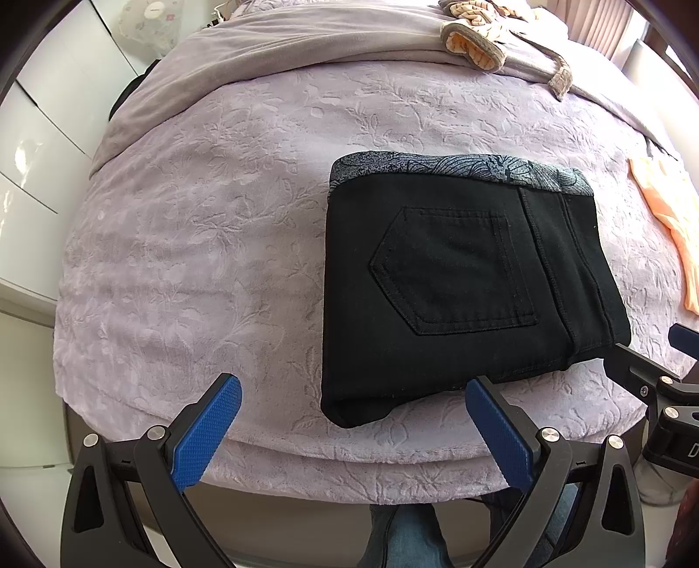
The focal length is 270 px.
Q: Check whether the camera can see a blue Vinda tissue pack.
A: No
Q: Let me know the depth of the surface at x=437, y=198. In m, please. Use a full sentence.
A: The surface at x=437, y=198 lies at roughly 0.185 m from the camera.
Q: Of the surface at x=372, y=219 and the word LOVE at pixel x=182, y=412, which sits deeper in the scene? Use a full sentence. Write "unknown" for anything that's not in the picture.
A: unknown
Q: Need depth of the lavender embossed bedspread at pixel x=196, y=261 from the camera. In m, please. Use a full sentence. Write "unknown" for anything that's not in the picture.
A: The z-distance from the camera to the lavender embossed bedspread at pixel x=196, y=261 is 0.241 m.
